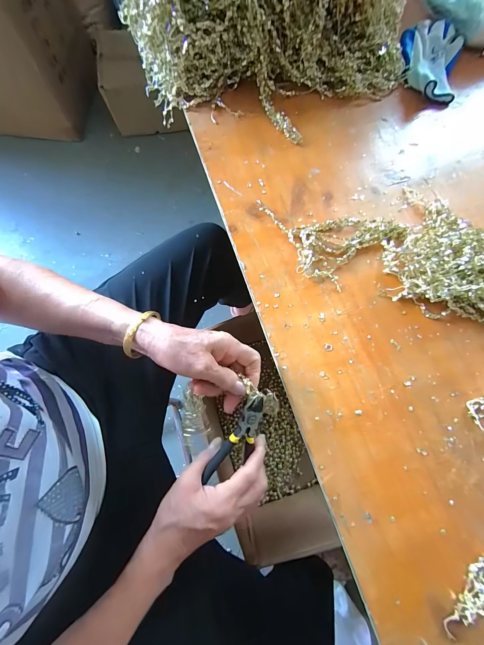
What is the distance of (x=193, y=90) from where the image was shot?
0.429 metres

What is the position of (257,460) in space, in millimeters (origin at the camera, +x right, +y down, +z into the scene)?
(17, 151, 298)

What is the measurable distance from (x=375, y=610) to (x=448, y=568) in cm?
8.2

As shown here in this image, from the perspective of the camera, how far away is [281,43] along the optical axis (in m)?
0.406

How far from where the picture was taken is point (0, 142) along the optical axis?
3.799 ft

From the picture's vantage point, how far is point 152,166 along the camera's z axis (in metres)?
1.209

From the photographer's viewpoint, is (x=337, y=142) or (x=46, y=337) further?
(x=337, y=142)

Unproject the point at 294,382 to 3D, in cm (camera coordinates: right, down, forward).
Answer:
(6.2, 7.0, 32.0)

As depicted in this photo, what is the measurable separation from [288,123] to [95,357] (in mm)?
462

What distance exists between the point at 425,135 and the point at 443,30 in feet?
0.711

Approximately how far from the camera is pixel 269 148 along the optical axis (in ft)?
1.371

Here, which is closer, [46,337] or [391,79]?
[46,337]

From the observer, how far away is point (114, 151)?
3.887 feet

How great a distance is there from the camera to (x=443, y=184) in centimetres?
41.2

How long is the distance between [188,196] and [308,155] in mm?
848

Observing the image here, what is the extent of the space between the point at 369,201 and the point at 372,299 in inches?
6.06

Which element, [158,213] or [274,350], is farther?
[158,213]

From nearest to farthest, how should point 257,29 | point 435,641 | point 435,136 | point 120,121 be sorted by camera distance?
point 435,641, point 257,29, point 435,136, point 120,121

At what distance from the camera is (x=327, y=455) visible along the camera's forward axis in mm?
298

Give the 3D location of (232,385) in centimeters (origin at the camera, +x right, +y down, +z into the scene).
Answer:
(-1.0, 6.6, 28.8)

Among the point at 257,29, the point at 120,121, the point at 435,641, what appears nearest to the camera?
the point at 435,641

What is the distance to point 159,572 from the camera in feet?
0.838

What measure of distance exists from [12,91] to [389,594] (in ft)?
5.208
